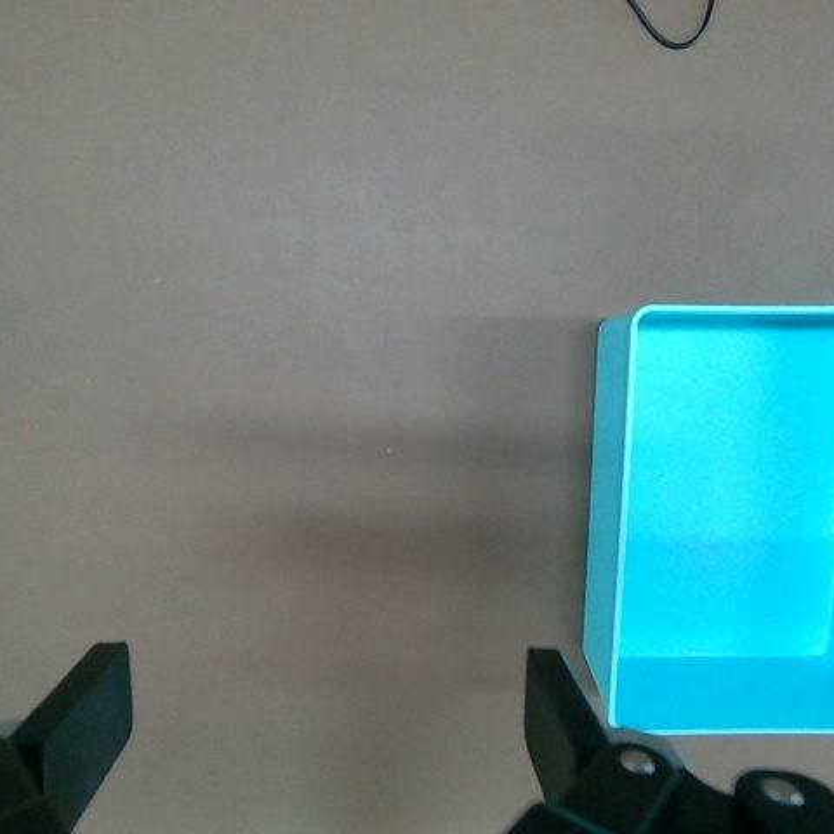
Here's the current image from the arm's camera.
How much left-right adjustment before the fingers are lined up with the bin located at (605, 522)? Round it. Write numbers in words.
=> eight inches right
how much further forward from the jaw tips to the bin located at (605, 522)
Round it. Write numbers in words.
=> fourteen inches
